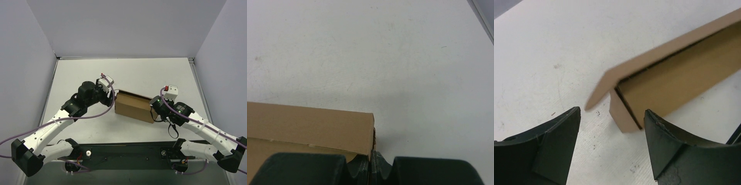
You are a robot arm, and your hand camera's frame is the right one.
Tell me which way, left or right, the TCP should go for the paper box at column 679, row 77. Right.
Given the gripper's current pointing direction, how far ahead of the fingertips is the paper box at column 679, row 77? 6.8 cm.
